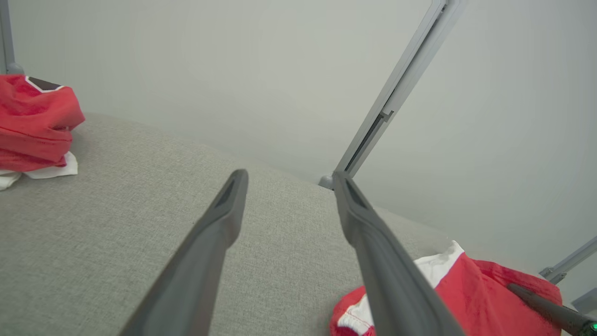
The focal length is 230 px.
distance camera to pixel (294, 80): 23.8in
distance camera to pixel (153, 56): 23.1in
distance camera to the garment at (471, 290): 11.3in
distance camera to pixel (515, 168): 27.7in
